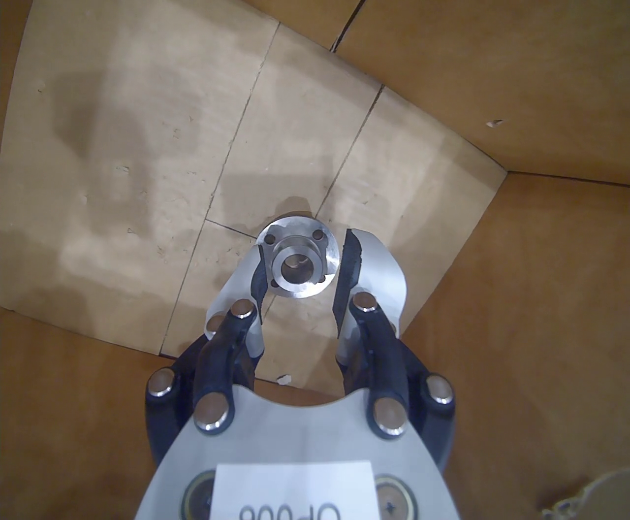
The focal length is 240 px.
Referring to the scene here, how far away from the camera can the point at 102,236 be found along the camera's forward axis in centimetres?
13.5

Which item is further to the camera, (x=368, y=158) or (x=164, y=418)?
(x=368, y=158)

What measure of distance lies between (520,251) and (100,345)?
27.5 centimetres

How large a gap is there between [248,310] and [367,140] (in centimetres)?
11.3

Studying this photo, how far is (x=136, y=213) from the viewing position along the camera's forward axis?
133 mm

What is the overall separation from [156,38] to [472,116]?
15.7 cm

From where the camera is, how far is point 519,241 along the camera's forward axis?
131mm

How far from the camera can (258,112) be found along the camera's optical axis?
123mm

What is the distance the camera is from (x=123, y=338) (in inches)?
6.33

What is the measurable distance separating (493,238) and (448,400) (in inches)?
5.05

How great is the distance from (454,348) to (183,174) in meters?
0.20

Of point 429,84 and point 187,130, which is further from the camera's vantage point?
point 187,130

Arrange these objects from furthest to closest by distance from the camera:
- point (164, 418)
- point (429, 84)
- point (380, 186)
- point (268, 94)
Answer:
point (380, 186) > point (268, 94) > point (429, 84) > point (164, 418)

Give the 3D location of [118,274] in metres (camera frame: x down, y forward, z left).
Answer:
(0.014, 0.145, 0.118)

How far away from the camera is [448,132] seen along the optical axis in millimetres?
137

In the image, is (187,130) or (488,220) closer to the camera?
(187,130)

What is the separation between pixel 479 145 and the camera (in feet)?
0.44

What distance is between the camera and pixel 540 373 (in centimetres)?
10.2

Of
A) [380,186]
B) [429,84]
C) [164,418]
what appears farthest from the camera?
[380,186]

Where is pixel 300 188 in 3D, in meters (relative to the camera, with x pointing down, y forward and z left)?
(-0.037, 0.140, 0.003)

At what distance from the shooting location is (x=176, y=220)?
0.452 feet

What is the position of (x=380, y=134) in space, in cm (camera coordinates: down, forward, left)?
(-6.7, 13.4, -4.3)

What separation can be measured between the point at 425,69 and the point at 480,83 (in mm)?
22
